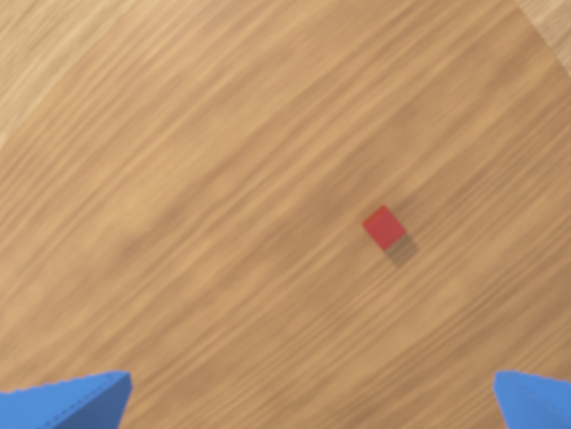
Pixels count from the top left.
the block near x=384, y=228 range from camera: 35.4cm
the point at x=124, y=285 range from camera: 39.5cm
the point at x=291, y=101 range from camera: 36.5cm
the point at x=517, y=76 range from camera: 35.3cm
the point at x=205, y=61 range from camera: 36.3cm
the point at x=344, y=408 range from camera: 40.3cm
